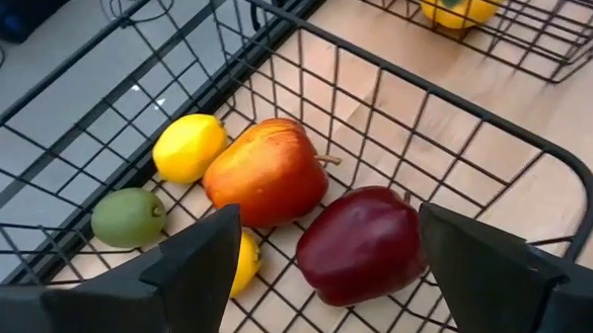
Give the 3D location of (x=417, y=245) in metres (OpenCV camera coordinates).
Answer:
(0.071, 0.047, 0.193)

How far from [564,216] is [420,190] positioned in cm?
10.3

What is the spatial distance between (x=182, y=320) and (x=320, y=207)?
0.207m

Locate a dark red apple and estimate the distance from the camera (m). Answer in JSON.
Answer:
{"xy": [363, 246], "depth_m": 0.192}

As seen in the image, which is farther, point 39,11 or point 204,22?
point 39,11

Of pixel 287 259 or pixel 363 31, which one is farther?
pixel 363 31

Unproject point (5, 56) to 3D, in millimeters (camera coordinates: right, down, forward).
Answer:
(-1588, -603, 1793)

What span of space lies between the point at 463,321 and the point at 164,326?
2.79 inches

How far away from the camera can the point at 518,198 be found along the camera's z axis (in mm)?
248

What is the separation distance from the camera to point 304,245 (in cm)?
21.0

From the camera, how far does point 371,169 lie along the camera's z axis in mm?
276

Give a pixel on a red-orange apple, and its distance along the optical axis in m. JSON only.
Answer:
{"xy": [268, 174], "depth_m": 0.212}

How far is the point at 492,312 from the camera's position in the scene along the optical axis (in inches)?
2.81

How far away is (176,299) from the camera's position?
0.213 ft

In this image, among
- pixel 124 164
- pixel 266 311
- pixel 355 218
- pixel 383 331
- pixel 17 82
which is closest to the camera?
pixel 355 218

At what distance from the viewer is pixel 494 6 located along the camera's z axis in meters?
0.288

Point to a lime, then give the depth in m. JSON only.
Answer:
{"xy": [128, 217], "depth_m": 0.249}

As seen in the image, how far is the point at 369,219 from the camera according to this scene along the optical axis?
0.197 m

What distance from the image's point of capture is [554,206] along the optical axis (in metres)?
0.242

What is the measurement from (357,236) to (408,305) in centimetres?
7.8
